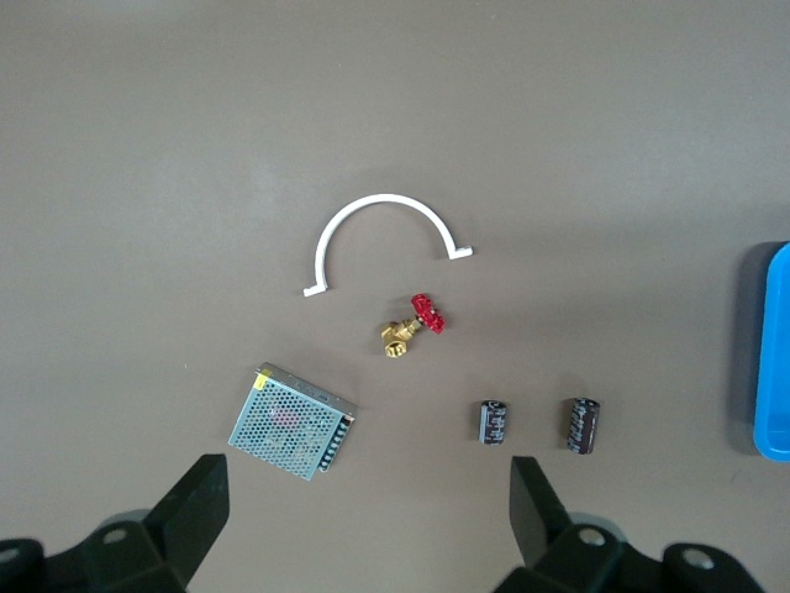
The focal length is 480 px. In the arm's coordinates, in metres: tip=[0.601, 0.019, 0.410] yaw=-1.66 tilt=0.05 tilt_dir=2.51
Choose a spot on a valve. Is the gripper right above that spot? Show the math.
Valve: pixel (396, 334)
Where the gripper would land: (399, 308)
Error right in the image: about -0.003 m
Error up in the image: about -0.026 m
Image right, in the arm's axes = (cos(yaw), sin(yaw)) = (cos(-1.66), sin(-1.66)) = (-0.089, -0.996)
Image up, in the arm's axes = (-sin(yaw), cos(yaw)) = (0.996, -0.089)
Move = error right * image right + error up * image up = -0.003 * (-0.089, -0.996) + (-0.026) * (0.996, -0.089) = (-0.026, 0.005) m
Target = tip + move = (0.601, 0.019) + (-0.026, 0.005) = (0.575, 0.024) m
Distance to move = sqrt((-0.026)^2 + 0.005^2) = 0.026 m
Lined up (within 0.02 m)? 0.026 >= 0.02, so no
